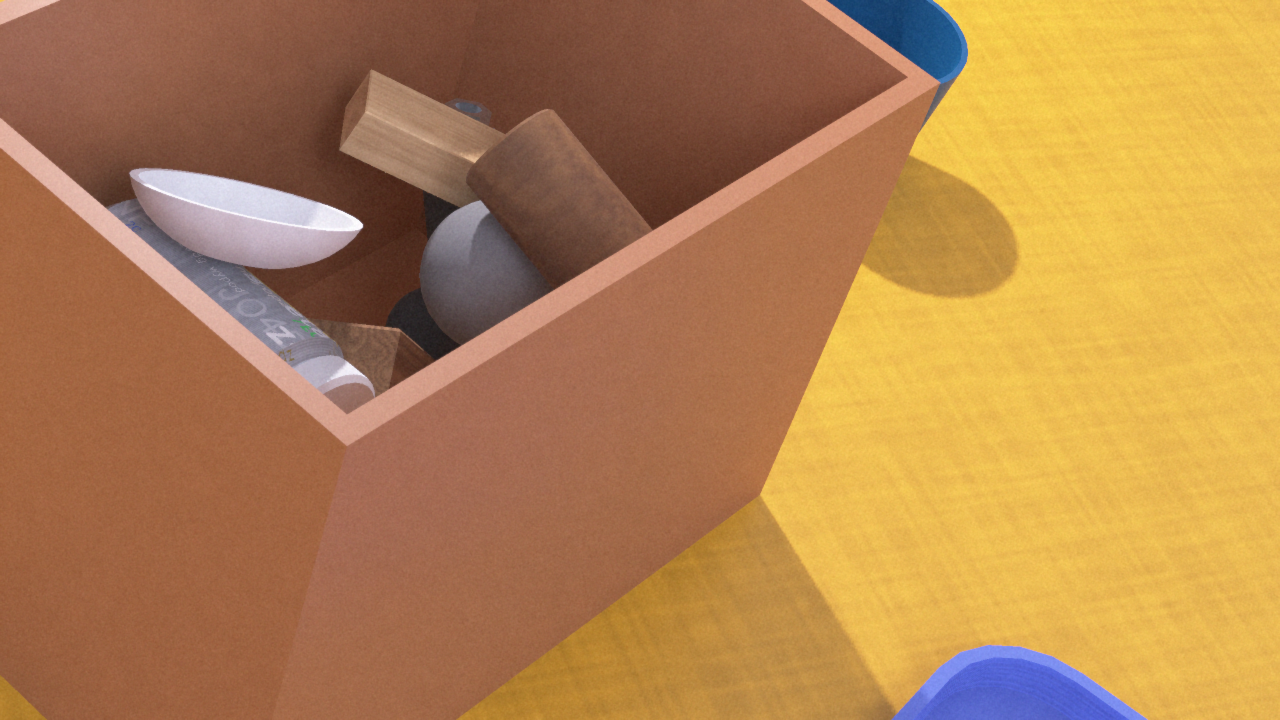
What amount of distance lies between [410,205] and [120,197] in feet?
0.659

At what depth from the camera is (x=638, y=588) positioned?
102.5 cm

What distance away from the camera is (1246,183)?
132.9 centimetres

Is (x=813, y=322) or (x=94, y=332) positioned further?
(x=813, y=322)

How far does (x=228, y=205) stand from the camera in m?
0.917

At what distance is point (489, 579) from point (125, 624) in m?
0.123

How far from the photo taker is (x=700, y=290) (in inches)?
34.45

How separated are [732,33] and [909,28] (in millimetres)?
281

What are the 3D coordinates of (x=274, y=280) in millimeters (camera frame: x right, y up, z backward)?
(-148, 32, -1065)

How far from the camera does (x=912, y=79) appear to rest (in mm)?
929

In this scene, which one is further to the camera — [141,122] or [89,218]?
[141,122]

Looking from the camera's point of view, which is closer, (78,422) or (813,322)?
(78,422)

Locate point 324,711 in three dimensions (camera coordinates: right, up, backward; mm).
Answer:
(-101, -113, -848)

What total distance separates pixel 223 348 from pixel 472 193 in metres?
0.240

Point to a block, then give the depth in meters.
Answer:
(414, 138), 0.960 meters

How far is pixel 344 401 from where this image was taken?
87.7 centimetres

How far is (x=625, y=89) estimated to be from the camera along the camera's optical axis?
1021 millimetres

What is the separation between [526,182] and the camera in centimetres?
91.1
